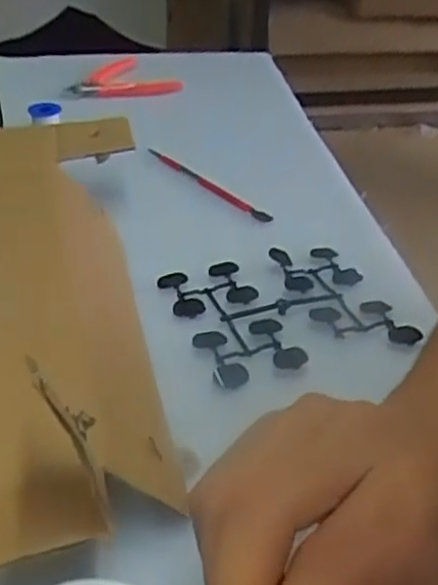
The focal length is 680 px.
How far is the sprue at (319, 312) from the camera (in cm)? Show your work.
Edge pixels: (213, 381), (422, 330)
Actual span ≈ 12.7 cm
Apparent span = √((422 - 213)² + (381 - 330)²) = 215 px
Distance from the camera = focal length · actual span / apparent span = 680 · 12.7 / 215 = 40.2 cm
